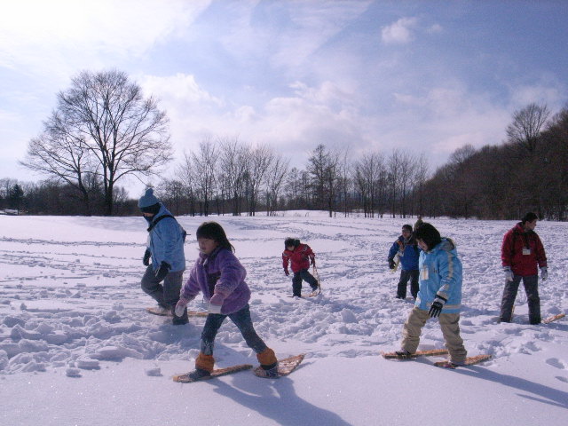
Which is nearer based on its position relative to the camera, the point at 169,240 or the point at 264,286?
the point at 169,240

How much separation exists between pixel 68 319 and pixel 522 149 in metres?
54.4

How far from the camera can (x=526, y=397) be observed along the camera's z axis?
307 cm

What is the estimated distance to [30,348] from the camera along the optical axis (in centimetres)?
373

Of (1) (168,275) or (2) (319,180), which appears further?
(2) (319,180)

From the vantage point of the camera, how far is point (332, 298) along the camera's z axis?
23.7 ft

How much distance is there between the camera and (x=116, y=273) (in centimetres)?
887

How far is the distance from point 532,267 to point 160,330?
532 centimetres

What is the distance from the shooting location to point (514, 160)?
45.5 metres

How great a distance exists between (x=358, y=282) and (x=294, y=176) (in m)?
48.5

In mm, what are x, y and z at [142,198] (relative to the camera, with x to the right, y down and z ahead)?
(-1796, -186, 4789)

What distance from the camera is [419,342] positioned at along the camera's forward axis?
13.5 ft

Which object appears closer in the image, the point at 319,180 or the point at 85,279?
the point at 85,279

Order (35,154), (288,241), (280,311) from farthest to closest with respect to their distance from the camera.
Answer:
(35,154) > (288,241) > (280,311)

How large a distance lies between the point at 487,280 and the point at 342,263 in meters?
4.39

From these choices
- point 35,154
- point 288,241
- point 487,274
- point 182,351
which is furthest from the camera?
point 35,154

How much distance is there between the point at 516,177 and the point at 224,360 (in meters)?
44.4

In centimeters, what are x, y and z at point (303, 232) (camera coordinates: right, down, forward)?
(110, 110, 2177)

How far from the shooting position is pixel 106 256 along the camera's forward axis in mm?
11719

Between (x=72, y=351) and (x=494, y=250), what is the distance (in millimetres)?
15942

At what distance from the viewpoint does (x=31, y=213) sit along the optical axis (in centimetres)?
5800

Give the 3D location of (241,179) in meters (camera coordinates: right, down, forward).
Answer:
(-5.00, -3.94, 44.72)

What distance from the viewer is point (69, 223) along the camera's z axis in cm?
2097
